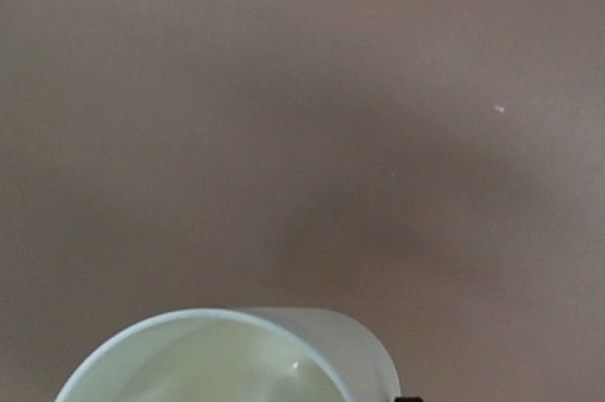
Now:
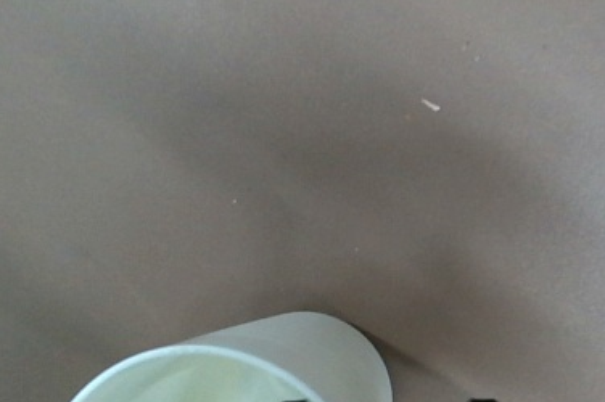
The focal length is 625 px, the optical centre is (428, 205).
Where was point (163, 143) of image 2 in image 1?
[349, 145]
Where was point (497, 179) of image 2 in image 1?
[541, 144]
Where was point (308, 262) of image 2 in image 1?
[439, 203]
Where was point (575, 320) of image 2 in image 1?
[592, 218]
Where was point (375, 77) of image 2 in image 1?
[466, 96]
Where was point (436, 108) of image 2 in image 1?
[502, 109]
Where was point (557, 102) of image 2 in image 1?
[569, 98]
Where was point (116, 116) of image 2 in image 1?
[321, 133]
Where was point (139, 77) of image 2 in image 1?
[332, 110]
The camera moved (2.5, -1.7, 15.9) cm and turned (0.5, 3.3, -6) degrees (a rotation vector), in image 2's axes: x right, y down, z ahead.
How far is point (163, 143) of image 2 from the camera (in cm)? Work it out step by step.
Same point in image 1: (349, 145)
Lens distortion: small
With the camera's turn undone = (349, 145) rotated by (-0.5, -3.3, 6) degrees = (319, 140)
Parallax in x = 319 - 163 = 156 px
Pixels from centre = 319 - 428 = -109 px
Depth = (focal length × move right - pixels from centre × move ahead) / parallax = (625 × 2.5 - (-109) × 15.9) / 156 = (1562.5 - (-1733.1)) / 156 = 3295.6 / 156 = 21.1 cm
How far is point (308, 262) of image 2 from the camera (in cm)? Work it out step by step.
Same point in image 1: (439, 203)
Lens distortion: small
With the camera's turn undone = (439, 203) rotated by (-0.5, -3.3, 6) degrees = (403, 208)
Parallax in x = 403 - 308 = 95 px
Pixels from centre = 403 - 428 = -25 px
Depth = (focal length × move right - pixels from centre × move ahead) / parallax = (625 × 2.5 - (-25) × 15.9) / 95 = (1562.5 - (-397.5)) / 95 = 1960 / 95 = 20.6 cm
